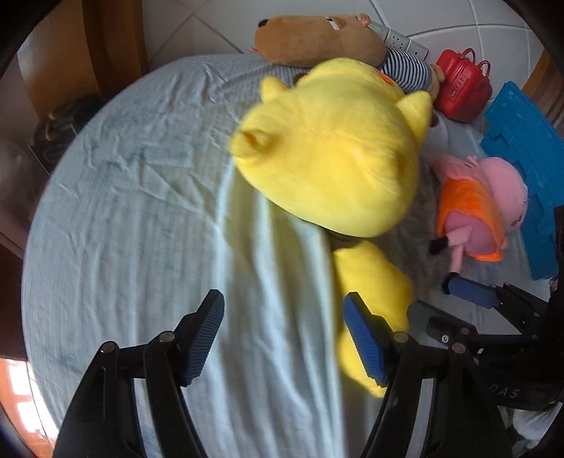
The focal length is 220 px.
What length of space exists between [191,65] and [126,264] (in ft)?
1.55

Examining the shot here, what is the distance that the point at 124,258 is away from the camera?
0.17 metres

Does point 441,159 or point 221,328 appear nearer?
point 221,328

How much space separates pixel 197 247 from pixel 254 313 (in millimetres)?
77

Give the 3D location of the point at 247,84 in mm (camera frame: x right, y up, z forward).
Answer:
(-62, 283, 322)

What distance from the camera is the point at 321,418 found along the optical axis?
0.13 m

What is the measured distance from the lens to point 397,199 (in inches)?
4.92

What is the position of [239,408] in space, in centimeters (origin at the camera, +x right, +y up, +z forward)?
(-3.3, -13.6, 13.2)

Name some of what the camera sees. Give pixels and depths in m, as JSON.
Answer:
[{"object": "wrinkled pale-blue bed", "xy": [134, 197], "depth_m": 0.196}]

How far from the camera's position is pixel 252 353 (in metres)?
0.15

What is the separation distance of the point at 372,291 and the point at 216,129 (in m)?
0.26

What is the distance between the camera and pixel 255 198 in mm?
214

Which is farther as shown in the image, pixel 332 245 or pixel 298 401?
pixel 332 245

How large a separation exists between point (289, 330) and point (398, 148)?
0.515 feet

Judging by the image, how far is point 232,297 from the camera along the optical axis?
171 millimetres

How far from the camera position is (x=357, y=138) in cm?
11.5

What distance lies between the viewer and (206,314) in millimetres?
89

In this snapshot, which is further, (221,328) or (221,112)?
(221,112)
